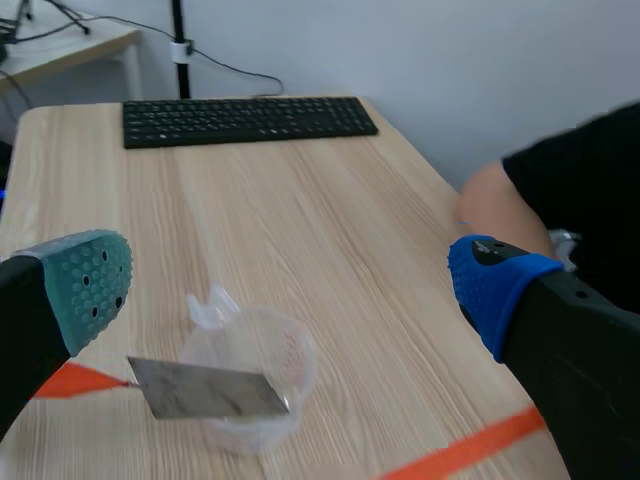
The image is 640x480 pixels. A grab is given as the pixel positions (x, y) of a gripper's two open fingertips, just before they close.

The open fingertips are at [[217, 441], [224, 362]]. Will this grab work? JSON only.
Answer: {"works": true}

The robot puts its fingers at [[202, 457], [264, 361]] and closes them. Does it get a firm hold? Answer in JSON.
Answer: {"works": false, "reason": "slips"}

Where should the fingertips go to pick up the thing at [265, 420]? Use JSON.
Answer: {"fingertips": [[212, 360], [225, 448]]}

